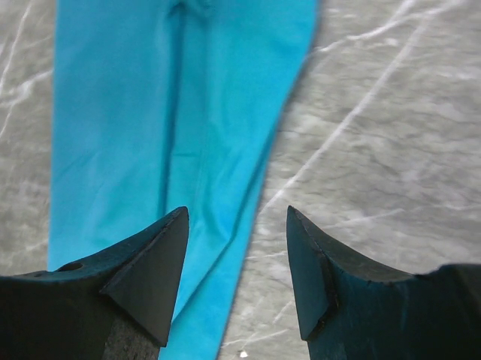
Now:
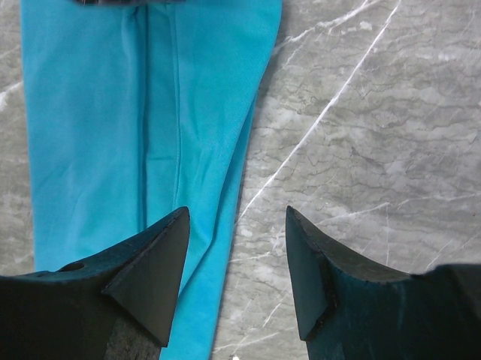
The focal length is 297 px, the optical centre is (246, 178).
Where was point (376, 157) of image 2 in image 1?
[393, 166]
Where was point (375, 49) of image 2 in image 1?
[398, 64]
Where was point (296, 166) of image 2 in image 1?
[317, 170]
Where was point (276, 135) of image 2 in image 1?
[300, 139]
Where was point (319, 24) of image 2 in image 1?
[347, 37]
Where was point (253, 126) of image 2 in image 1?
[278, 129]
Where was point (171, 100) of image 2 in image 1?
[201, 99]
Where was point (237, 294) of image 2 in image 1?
[249, 290]
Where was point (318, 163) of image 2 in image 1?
[338, 168]
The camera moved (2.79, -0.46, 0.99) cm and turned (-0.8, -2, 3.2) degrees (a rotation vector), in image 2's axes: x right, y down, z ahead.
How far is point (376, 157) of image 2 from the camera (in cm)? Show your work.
Same point in image 1: (393, 166)
Lens distortion: small
Corrected for the turn = (393, 166) rotated by (0.8, 2, -3.2) degrees = (405, 153)
Disparity in x = 405 − 376 = 29 px
Pixels from centre = 405 − 246 = 159 px
Depth = (focal length × move right − pixels from centre × move ahead) / disparity = (297 × 2.79 − 159 × 0.99) / 29 = (828.63 − 157.41) / 29 = 671.22 / 29 = 23.1 cm
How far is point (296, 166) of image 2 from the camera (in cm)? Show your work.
Same point in image 1: (317, 170)
Lens distortion: small
Corrected for the turn = (317, 170) rotated by (0.8, 2, -3.2) degrees = (327, 161)
Disparity in x = 327 − 296 = 31 px
Pixels from centre = 327 − 246 = 81 px
Depth = (focal length × move right − pixels from centre × move ahead) / disparity = (297 × 2.79 − 81 × 0.99) / 31 = (828.63 − 80.19) / 31 = 748.44 / 31 = 24.1 cm
